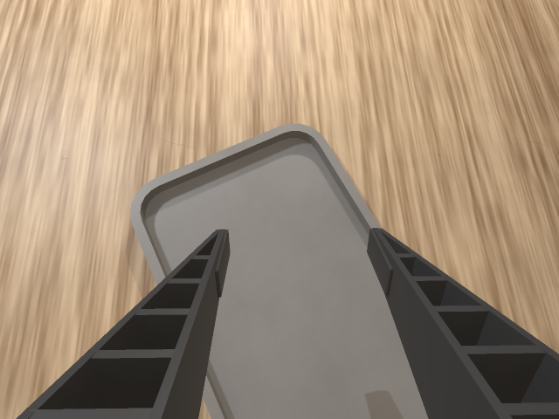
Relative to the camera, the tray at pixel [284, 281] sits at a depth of 0.245 m.
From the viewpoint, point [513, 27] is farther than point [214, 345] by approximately 0.118 m.
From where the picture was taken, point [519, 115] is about 0.310 m away.
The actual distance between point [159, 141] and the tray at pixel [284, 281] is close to 0.152 m.
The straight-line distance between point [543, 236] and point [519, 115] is 0.114 m.
